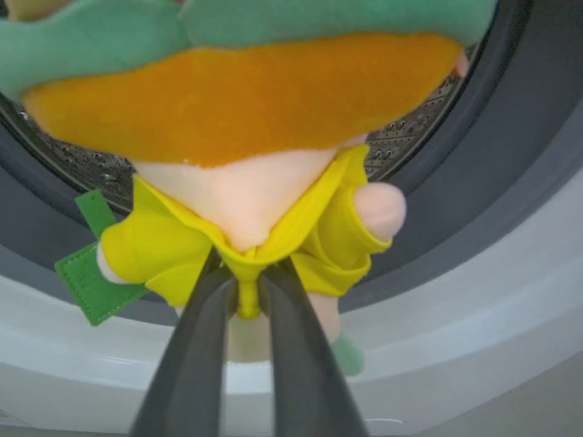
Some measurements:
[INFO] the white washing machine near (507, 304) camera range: 20.2 cm
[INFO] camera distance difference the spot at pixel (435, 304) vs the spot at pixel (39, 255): 4.7 cm
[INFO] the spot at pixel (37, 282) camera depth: 16.0 cm
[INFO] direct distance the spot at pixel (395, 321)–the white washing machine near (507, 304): 6.9 cm
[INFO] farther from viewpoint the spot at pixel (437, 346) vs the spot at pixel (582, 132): The spot at pixel (437, 346)
